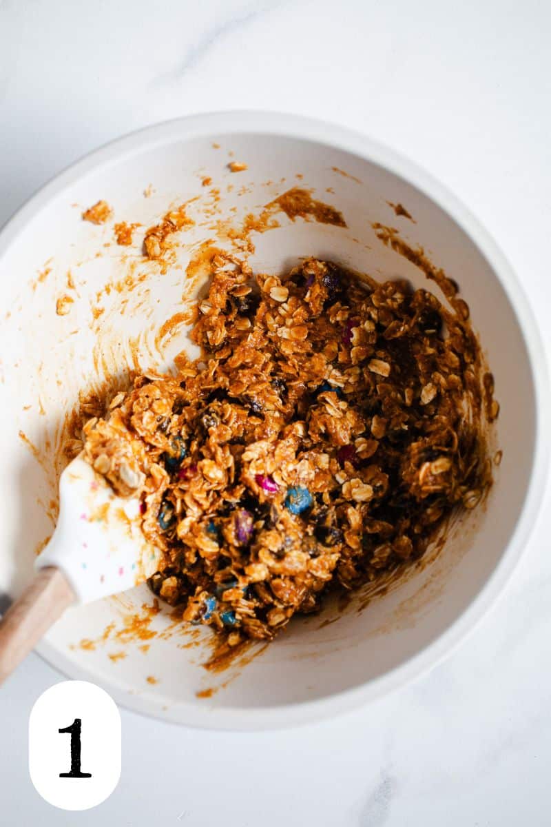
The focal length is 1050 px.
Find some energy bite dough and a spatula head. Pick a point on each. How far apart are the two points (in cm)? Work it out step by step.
Energy bite dough: pixel (299, 440), depth ≈ 45.5 cm
Spatula head: pixel (98, 537), depth ≈ 41.7 cm
Difference across the image ≈ 8.9 cm
Depth difference = 45.5 - 41.7 = 3.8 cm
Distance = √(difference across the image² + depth difference²) = √(8.9² + 3.8²) = 9.7 cm
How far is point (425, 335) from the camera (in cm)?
44.5
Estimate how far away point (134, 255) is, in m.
0.448
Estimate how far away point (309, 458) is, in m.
0.450
